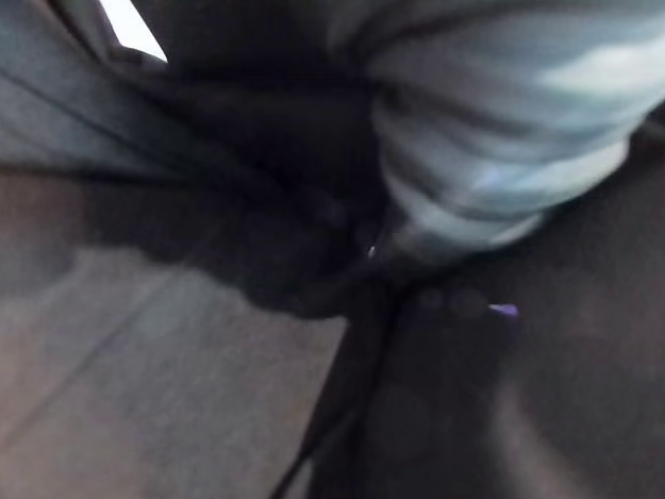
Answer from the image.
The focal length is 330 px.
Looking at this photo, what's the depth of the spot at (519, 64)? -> 6.6 cm.
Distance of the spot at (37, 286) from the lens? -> 10.9 cm.
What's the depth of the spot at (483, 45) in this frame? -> 6.4 cm.
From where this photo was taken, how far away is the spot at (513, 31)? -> 6.2 cm.
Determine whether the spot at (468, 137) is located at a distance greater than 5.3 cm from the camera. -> Yes.
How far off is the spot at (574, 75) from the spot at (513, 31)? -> 2.3 cm.
